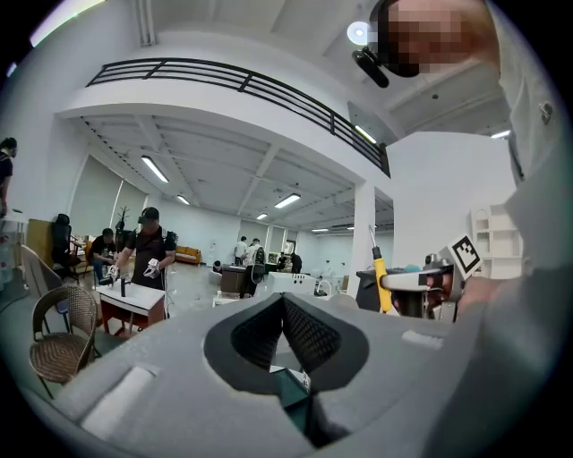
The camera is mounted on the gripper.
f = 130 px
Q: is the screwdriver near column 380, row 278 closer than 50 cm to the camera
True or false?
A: true
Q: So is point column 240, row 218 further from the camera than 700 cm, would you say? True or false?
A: false
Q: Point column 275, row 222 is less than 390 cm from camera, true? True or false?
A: false
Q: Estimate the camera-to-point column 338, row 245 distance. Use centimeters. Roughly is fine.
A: 477 cm
